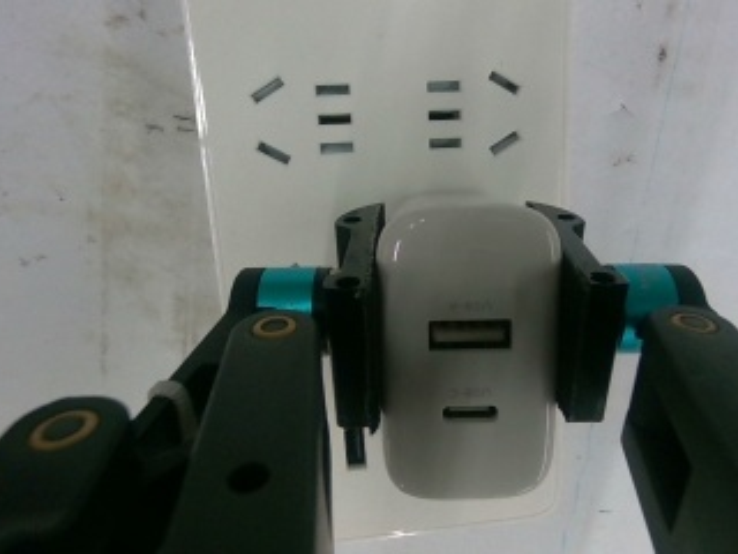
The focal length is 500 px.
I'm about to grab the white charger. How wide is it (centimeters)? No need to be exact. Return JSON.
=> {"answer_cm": 3}
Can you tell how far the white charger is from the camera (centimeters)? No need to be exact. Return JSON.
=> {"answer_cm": 9}
